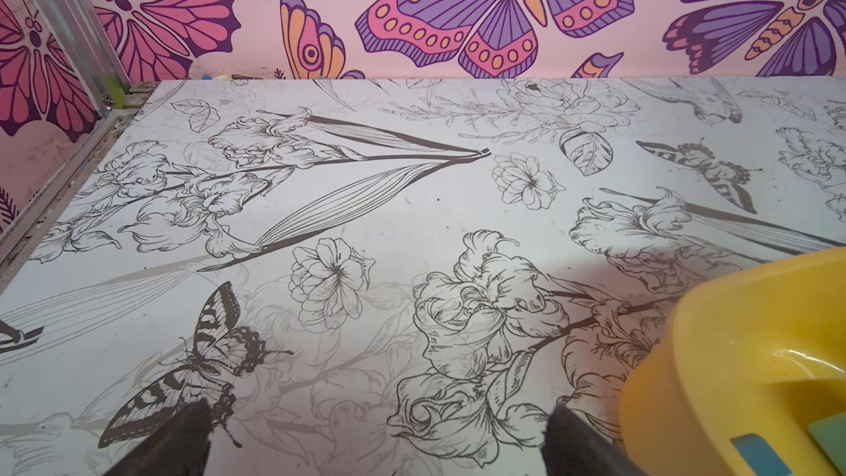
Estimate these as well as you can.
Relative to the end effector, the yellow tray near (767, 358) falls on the right.
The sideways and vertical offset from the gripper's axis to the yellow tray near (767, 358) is 206 mm right and 51 mm down.
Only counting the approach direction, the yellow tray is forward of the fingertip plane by 72 mm.
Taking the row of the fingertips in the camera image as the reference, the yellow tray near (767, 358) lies above it.
